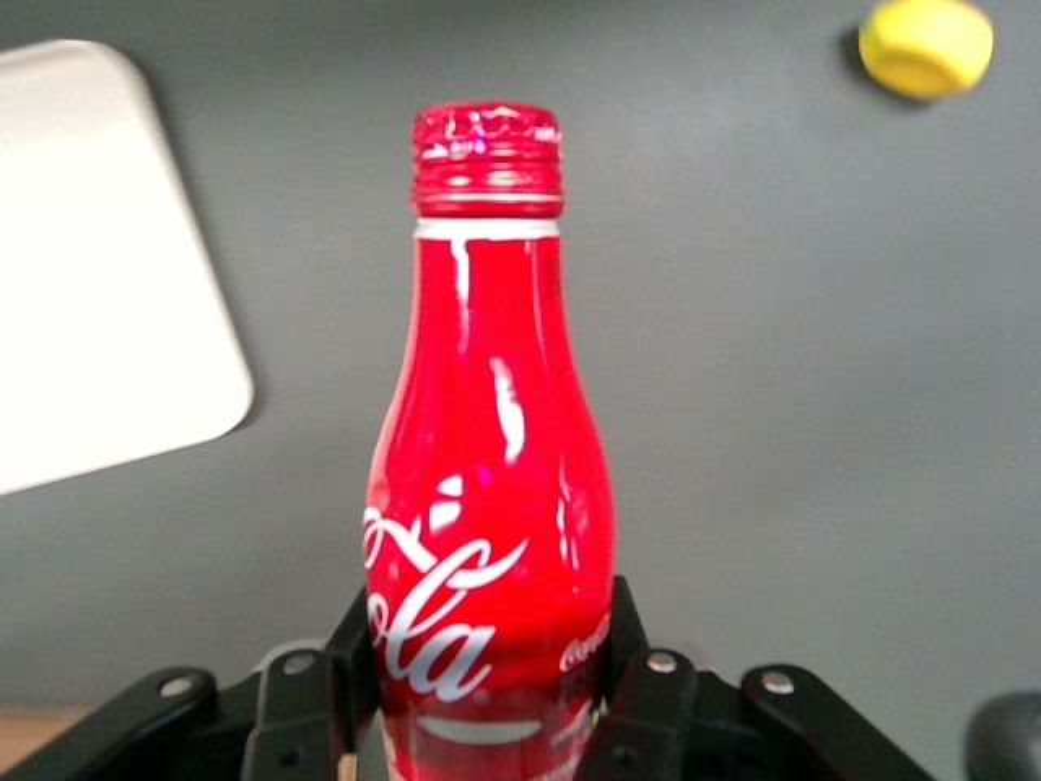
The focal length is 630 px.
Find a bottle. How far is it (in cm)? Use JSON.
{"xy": [488, 490], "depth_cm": 10.0}
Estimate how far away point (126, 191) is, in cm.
42.8
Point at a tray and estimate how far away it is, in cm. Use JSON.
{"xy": [96, 261], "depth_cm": 43.6}
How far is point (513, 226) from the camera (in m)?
0.100
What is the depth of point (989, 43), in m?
0.406
